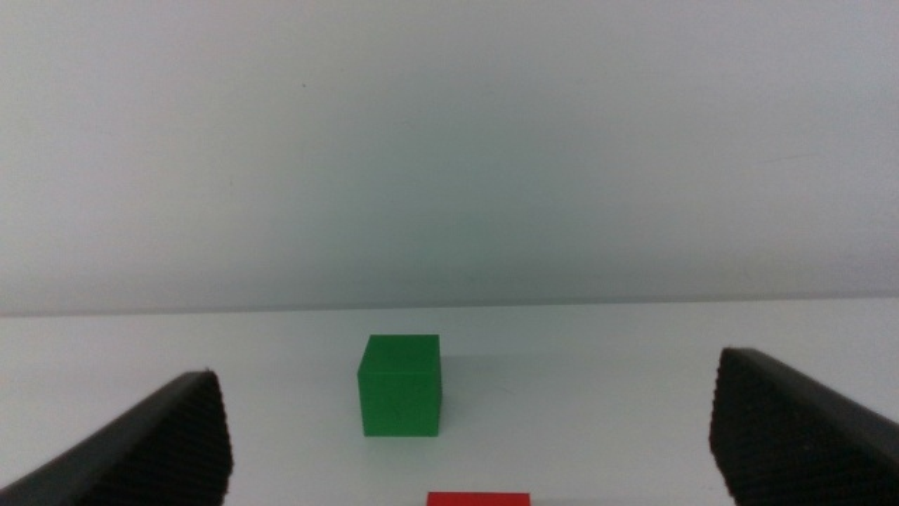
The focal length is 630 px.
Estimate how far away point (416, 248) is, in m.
0.652
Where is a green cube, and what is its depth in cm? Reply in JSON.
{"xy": [403, 385], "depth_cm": 41.4}
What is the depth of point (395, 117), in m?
0.603
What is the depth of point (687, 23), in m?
0.565
